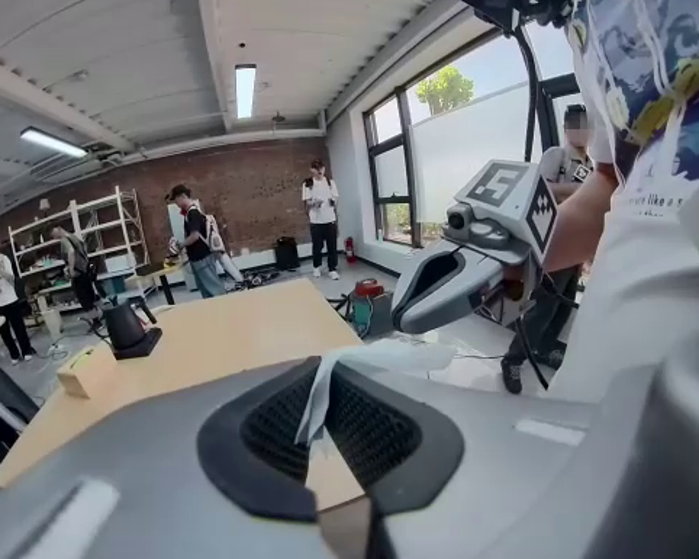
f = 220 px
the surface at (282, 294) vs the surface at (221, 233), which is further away the surface at (221, 233)
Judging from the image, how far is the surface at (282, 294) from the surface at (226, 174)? roughly 3.57m
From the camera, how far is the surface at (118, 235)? roughly 2.60m
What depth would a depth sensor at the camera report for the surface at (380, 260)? roughly 3.41m
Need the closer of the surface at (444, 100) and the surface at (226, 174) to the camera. the surface at (444, 100)
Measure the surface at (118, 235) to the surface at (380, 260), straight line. roughly 4.70m
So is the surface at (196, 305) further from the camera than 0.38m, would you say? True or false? true
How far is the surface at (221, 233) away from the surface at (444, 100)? roughly 4.05m
